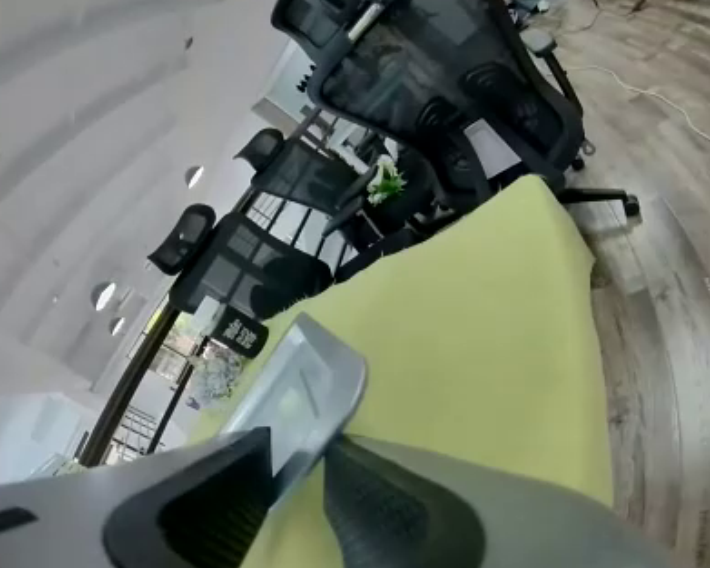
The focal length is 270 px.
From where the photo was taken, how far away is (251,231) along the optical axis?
1.119 m

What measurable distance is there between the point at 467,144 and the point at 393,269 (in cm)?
54.7

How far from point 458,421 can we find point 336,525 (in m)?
0.109

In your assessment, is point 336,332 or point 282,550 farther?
point 336,332

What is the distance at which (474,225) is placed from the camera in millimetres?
274

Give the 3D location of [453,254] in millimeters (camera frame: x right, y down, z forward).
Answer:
(98, -29, 275)

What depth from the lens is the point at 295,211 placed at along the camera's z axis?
1.807 metres

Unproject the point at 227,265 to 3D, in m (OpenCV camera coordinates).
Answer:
(-0.500, -0.077, 1.006)

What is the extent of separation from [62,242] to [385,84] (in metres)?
4.967

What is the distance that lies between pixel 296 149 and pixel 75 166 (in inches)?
145.77

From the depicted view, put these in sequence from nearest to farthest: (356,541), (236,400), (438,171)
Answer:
(356,541)
(236,400)
(438,171)

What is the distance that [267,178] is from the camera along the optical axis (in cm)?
121.5

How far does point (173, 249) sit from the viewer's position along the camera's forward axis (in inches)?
35.37

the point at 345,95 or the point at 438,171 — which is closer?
the point at 345,95

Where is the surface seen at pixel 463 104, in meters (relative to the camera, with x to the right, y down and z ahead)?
(0.283, -0.440, 0.618)

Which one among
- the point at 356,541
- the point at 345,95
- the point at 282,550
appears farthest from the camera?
the point at 345,95

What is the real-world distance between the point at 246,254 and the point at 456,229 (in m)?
0.951

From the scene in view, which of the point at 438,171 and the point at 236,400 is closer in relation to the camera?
the point at 236,400

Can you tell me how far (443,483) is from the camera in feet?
0.213

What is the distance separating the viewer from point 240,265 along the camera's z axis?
103.3cm

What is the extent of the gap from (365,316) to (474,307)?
14.0cm

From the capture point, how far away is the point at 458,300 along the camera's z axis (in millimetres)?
235

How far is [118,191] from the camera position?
360.9 cm
